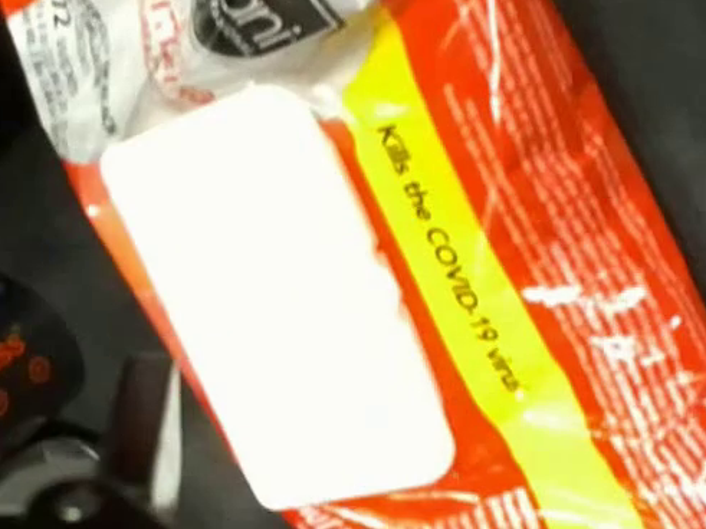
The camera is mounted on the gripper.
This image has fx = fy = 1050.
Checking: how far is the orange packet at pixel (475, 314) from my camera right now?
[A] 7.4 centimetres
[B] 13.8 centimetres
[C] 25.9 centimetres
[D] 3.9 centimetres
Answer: C
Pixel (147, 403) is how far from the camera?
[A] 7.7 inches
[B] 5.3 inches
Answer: B
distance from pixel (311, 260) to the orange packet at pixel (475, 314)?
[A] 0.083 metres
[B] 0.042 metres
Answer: B
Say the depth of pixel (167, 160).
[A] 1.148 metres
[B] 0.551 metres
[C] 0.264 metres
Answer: C
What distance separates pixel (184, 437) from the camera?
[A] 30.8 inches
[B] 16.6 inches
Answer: B
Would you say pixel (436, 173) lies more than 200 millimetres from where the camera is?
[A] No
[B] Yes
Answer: B
